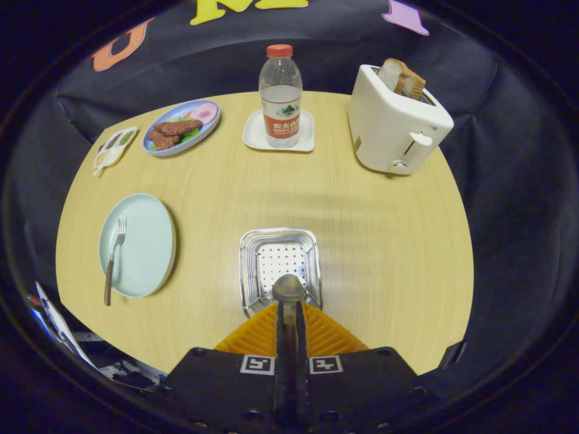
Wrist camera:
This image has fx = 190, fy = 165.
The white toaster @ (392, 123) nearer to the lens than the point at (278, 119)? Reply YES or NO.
YES

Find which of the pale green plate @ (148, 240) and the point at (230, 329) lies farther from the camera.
the pale green plate @ (148, 240)

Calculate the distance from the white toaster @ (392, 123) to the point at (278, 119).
169 mm

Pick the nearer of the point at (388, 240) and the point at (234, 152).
the point at (388, 240)

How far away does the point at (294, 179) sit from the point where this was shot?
326 mm

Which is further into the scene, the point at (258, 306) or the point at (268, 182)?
the point at (268, 182)

